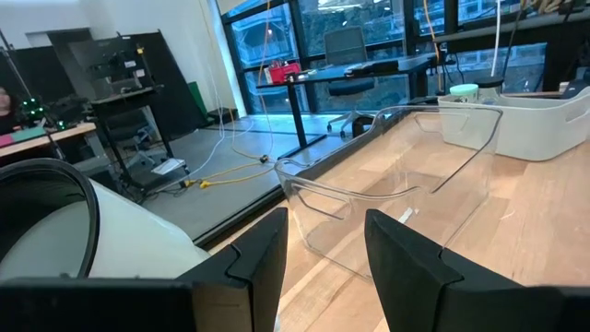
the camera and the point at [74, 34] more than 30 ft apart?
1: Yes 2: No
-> 2: No
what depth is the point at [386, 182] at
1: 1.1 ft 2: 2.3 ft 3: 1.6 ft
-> 3: 1.6 ft
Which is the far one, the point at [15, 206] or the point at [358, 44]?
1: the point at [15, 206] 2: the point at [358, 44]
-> 2: the point at [358, 44]
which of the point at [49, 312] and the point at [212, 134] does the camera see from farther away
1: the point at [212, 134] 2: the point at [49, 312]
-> 1: the point at [212, 134]
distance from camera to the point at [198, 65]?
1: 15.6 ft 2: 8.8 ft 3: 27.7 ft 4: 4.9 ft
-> 1: 15.6 ft
